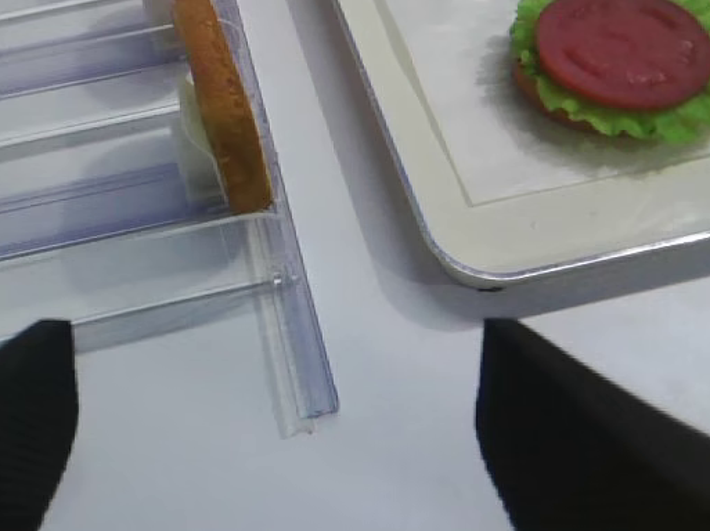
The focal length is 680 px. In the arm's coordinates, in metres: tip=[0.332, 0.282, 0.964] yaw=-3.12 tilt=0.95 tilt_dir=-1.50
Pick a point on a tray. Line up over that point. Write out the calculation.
Tray: pixel (497, 244)
Where the gripper would land: (301, 515)
Offset right in the image ≈ 0.093 m
Offset up in the image ≈ 0.114 m
Image right, in the arm's axes = (cos(yaw), sin(yaw)) = (cos(-3.12), sin(-3.12)) = (-1.000, -0.022)
Image up, in the arm's axes = (-sin(yaw), cos(yaw)) = (0.022, -1.000)
Move = offset right × image right + offset up × image up = 0.093 × (-1.000, -0.022) + 0.114 × (0.022, -1.000) = (-0.090, -0.116) m
Target = tip + move = (0.332, 0.282) + (-0.090, -0.116) = (0.242, 0.166) m
Distance to move = √((-0.090)² + (-0.116)²) = 0.147 m
Lined up to begin with (within 0.02 m)? 0.147 ≥ 0.02, so no
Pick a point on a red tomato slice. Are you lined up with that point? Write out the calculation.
Red tomato slice: pixel (629, 50)
Where the gripper would land: (301, 515)
Offset right in the image ≈ 0.165 m
Offset up in the image ≈ 0.203 m
Image right, in the arm's axes = (cos(yaw), sin(yaw)) = (cos(-3.12), sin(-3.12)) = (-1.000, -0.022)
Image up, in the arm's axes = (-sin(yaw), cos(yaw)) = (0.022, -1.000)
Move = offset right × image right + offset up × image up = 0.165 × (-1.000, -0.022) + 0.203 × (0.022, -1.000) = (-0.161, -0.207) m
Target = tip + move = (0.332, 0.282) + (-0.161, -0.207) = (0.171, 0.075) m
Distance to move = √((-0.161)² + (-0.207)²) = 0.262 m
Lined up (within 0.02 m)? 0.262 ≥ 0.02, so no
